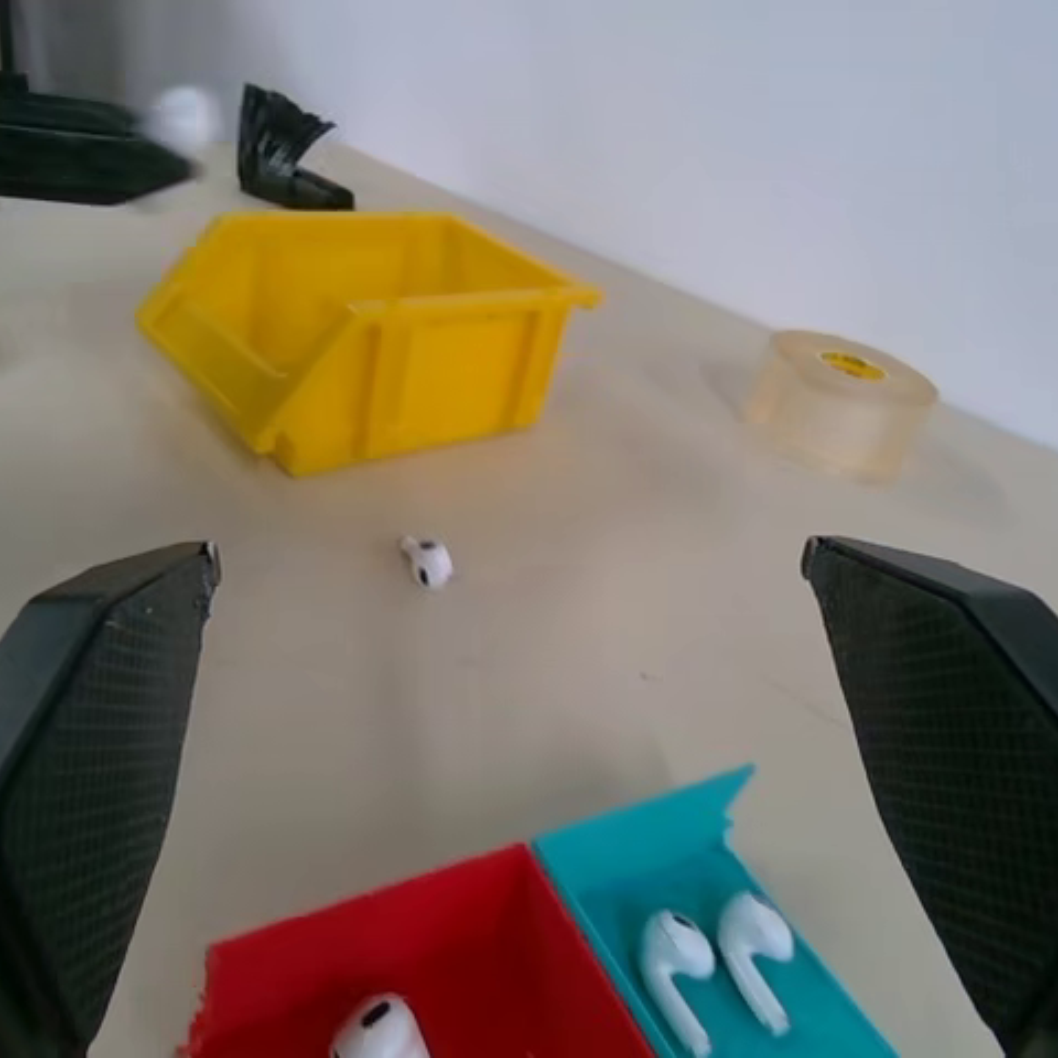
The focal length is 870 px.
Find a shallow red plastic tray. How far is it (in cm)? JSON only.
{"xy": [501, 979], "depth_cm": 20.3}
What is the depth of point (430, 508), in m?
0.402
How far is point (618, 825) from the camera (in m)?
0.217
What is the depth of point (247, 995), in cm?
17.9
